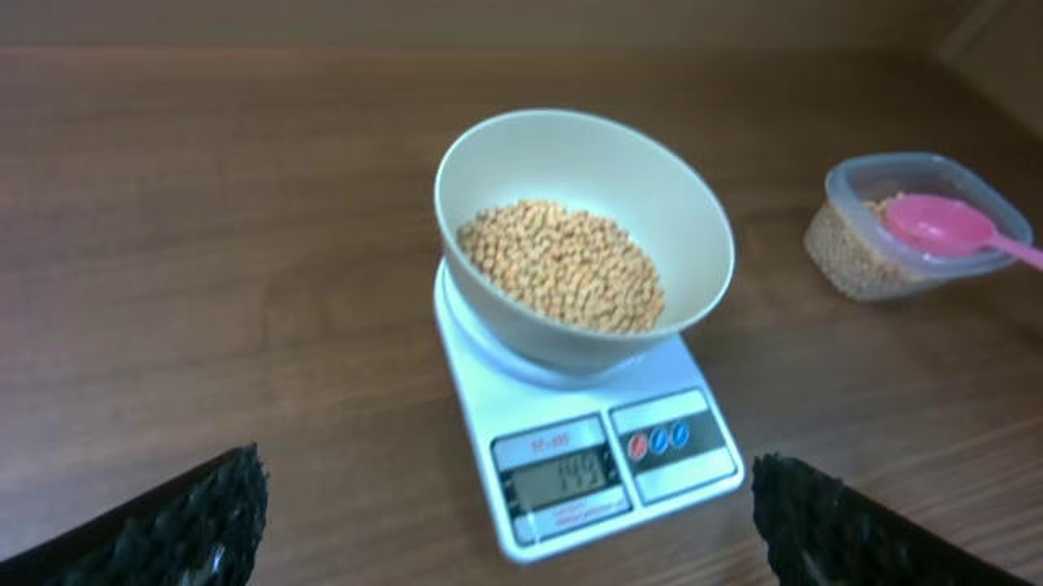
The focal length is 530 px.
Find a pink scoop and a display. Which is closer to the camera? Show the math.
Pink scoop: at (932, 220), depth ≈ 44.2 cm
Display: at (566, 477), depth ≈ 28.2 cm
Compare the depths: 28.2 < 44.2
Closer: display
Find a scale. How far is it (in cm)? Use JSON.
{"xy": [607, 450], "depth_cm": 29.5}
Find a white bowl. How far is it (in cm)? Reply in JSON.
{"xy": [559, 155], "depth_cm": 35.0}
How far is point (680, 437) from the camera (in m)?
0.310
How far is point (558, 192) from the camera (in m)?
0.366
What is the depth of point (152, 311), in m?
0.309
